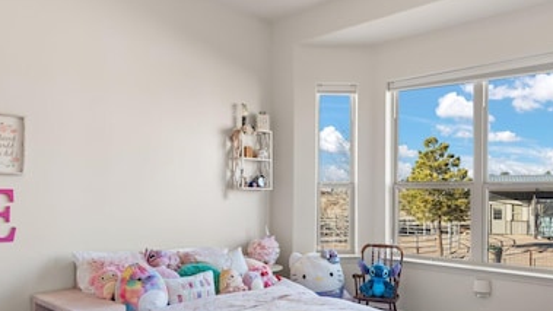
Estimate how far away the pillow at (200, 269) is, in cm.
354.1
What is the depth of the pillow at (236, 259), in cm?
390.6
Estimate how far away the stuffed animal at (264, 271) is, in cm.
382.8
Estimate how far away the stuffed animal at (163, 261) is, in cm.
359.2
